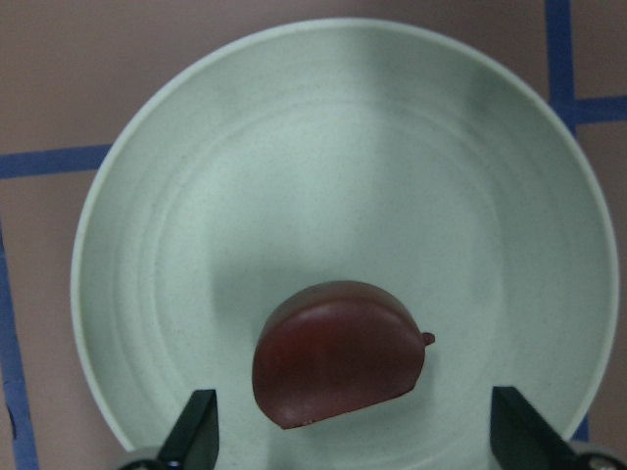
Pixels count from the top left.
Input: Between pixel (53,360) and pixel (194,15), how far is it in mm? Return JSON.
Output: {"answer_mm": 155}
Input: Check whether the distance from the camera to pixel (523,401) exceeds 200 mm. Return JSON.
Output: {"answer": false}
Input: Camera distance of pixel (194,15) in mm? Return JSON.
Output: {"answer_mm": 179}
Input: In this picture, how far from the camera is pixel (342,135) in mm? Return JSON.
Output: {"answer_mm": 180}
